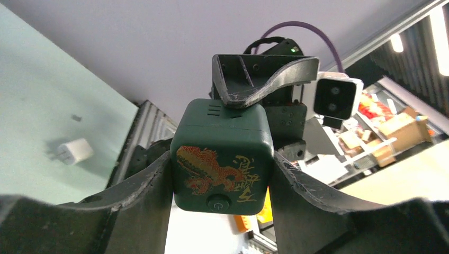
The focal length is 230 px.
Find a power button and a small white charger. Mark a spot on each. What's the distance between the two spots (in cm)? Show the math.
Power button: at (218, 203), depth ≈ 13.4 cm
Small white charger: at (75, 151), depth ≈ 43.0 cm
Gap in the image plane ≈ 28.3 cm
Depth gap = 43.0 − 13.4 = 29.6 cm
Distance = √(gap in the image plane² + depth gap²) = √(28.3² + 29.6²) = 41.0 cm
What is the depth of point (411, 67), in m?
2.778
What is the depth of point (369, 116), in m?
3.089
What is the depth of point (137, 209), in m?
0.080
